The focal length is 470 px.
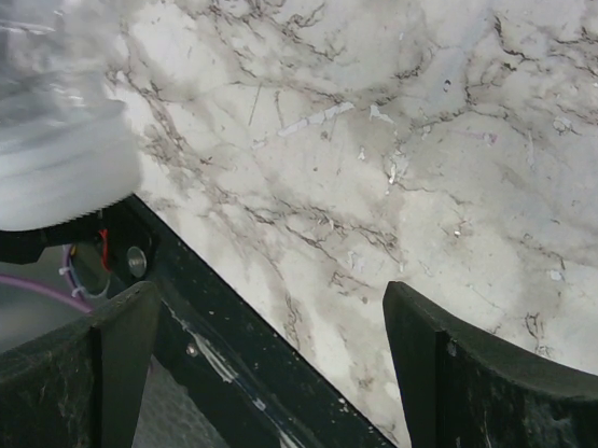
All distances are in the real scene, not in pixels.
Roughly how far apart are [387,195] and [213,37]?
186 millimetres

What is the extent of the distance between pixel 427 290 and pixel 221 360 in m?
0.200

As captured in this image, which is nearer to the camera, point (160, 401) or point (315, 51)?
point (315, 51)

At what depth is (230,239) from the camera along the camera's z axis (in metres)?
0.372

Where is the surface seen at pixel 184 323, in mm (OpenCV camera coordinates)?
(-103, 90, 417)

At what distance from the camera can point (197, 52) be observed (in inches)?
14.50

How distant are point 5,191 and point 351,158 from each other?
9.28 inches

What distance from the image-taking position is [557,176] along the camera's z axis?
0.228 meters

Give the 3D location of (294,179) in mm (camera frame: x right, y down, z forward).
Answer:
(-3, -31, 326)

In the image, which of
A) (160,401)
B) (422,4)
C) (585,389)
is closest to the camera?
(585,389)

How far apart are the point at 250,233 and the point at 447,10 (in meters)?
0.199

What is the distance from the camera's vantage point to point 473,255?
0.258 m

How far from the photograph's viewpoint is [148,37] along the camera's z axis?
0.402m

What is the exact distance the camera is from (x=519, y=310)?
24.6 centimetres

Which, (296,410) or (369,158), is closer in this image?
(369,158)

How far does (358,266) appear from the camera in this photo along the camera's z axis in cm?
30.3

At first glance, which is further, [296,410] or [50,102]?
[296,410]

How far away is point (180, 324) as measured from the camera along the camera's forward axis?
0.416 metres

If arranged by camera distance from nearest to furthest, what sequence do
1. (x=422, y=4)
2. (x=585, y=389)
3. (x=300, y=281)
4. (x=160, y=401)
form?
(x=585, y=389)
(x=422, y=4)
(x=300, y=281)
(x=160, y=401)

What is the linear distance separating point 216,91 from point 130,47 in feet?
0.392

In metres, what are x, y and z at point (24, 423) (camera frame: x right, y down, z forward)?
(-0.043, 0.031, 0.071)

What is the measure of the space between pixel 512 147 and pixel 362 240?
103 mm

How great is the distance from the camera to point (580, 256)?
0.743 feet
